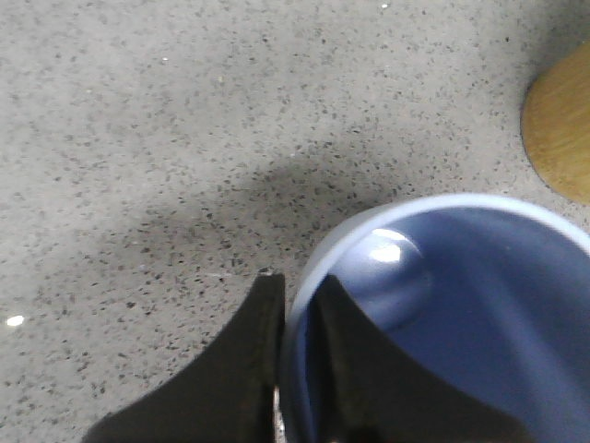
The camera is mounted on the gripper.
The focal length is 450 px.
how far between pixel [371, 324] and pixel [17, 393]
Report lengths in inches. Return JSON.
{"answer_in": 7.1}

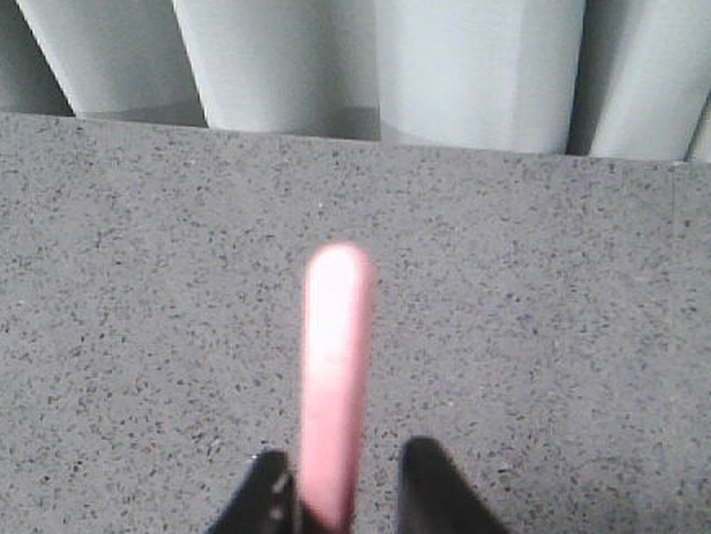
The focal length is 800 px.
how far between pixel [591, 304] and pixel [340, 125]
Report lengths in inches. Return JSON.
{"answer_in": 6.9}

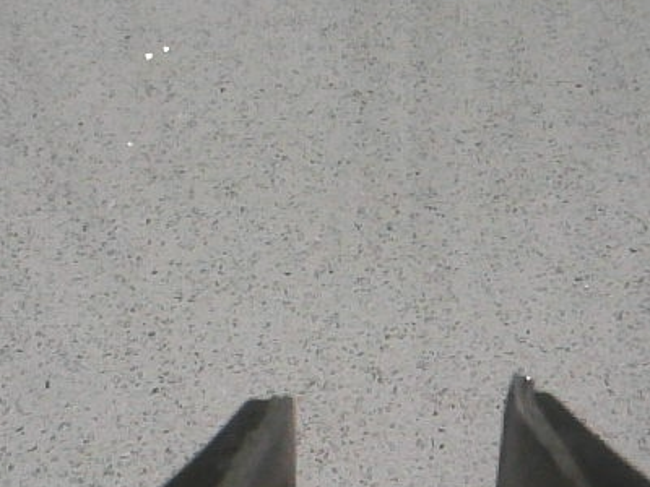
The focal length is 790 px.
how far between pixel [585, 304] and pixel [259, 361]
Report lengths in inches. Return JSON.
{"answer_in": 5.9}

